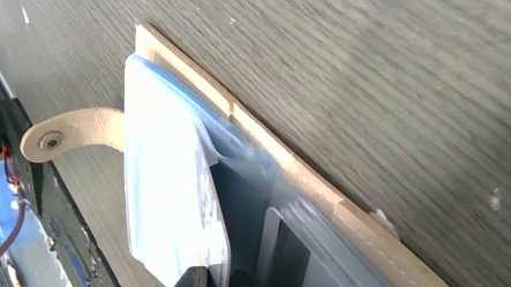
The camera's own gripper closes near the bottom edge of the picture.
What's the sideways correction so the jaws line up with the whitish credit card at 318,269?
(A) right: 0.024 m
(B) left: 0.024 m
A

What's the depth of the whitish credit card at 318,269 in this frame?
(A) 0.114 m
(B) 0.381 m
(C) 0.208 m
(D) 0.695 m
A

